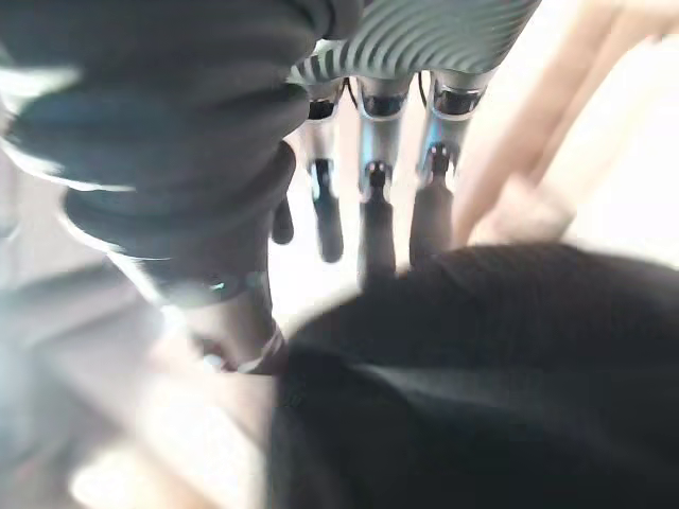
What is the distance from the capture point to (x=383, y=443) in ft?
0.262

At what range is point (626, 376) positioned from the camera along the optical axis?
89mm

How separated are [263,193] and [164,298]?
3.1 centimetres

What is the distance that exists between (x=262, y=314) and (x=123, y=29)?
0.063 metres

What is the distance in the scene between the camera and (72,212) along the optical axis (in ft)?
0.192

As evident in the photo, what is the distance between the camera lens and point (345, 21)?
6.5 centimetres

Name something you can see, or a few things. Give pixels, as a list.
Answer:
- garment (488, 371)

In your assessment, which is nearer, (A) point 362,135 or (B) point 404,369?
(B) point 404,369

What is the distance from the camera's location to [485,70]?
89 millimetres

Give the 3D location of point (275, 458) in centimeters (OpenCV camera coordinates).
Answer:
(-1.0, 3.9, 7.0)

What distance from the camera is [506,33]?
7.6cm

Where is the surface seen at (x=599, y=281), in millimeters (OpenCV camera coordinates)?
(85, 4, 106)

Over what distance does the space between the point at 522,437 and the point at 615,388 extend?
0.031 meters

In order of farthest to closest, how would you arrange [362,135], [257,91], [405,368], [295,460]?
[362,135], [405,368], [295,460], [257,91]

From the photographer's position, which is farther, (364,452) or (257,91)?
(364,452)

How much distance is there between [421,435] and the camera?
8.1cm

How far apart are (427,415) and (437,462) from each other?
0.035 feet

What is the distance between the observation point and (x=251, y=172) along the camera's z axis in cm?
5.3
